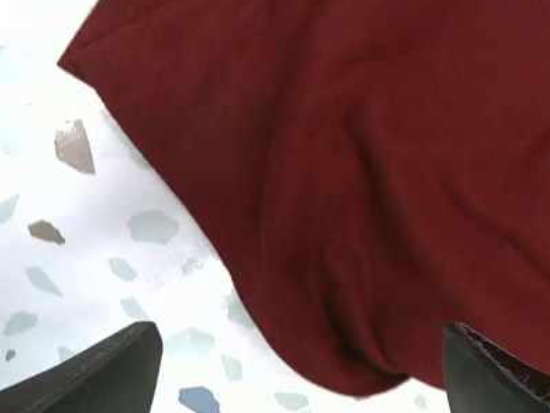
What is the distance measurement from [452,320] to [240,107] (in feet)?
0.37

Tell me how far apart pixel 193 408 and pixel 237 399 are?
0.061 ft

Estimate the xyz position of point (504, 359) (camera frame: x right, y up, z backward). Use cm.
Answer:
(4.7, -3.1, -10.5)

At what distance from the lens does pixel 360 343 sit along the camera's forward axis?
20.6cm

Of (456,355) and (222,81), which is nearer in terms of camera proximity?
(456,355)

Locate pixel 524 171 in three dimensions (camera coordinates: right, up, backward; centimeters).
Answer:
(9.6, 1.4, -20.0)

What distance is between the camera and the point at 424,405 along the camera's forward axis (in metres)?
0.24

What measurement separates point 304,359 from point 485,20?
0.14m

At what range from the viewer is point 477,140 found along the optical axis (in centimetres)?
19.8

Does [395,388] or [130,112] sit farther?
[395,388]

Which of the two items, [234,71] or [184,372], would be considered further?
[184,372]

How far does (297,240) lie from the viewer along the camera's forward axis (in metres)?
0.20

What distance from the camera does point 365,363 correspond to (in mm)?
210

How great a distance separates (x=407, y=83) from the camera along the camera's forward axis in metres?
0.19

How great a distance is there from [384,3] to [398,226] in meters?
0.08

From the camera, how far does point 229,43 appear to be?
188 mm

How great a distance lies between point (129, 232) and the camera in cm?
20.4

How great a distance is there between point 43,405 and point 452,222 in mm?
156

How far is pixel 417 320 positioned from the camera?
206 millimetres

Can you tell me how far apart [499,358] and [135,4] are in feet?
0.50

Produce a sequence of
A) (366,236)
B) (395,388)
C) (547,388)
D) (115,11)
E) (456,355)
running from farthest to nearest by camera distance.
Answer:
(395,388)
(366,236)
(115,11)
(456,355)
(547,388)

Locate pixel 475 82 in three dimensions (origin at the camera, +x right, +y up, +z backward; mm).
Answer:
(74, 46, -195)

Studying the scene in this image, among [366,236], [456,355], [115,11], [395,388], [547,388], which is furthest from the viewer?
[395,388]
